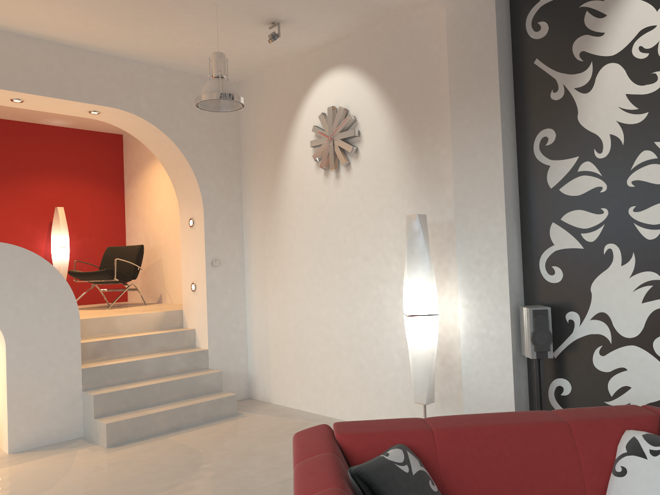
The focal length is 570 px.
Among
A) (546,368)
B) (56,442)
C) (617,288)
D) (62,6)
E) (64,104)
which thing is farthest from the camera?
(64,104)

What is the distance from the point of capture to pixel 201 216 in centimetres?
606

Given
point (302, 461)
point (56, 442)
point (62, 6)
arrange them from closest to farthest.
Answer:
point (302, 461), point (62, 6), point (56, 442)

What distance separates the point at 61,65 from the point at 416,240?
354cm

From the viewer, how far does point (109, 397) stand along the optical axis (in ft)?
16.4

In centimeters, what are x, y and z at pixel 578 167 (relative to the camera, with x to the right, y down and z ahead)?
(161, -51, 370)

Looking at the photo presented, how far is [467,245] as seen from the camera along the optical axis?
407 cm

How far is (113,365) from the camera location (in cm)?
529

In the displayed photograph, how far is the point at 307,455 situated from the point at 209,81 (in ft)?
10.1

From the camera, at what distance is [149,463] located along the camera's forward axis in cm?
429

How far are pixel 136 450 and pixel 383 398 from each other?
208 cm

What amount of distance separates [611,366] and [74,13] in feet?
15.3

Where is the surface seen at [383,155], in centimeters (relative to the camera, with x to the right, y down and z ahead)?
(46, -78, 489)

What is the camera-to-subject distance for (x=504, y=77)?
155 inches

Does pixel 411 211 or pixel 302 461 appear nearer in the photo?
pixel 302 461

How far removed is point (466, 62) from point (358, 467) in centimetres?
303

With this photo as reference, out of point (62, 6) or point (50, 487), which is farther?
point (62, 6)

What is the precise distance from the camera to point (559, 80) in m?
3.78

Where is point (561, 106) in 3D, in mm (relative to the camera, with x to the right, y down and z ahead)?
(1529, -934, 3772)

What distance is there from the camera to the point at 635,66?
345 centimetres

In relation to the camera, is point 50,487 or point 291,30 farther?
point 291,30

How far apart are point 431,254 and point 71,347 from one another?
3.23 metres

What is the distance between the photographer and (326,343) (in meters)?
5.42
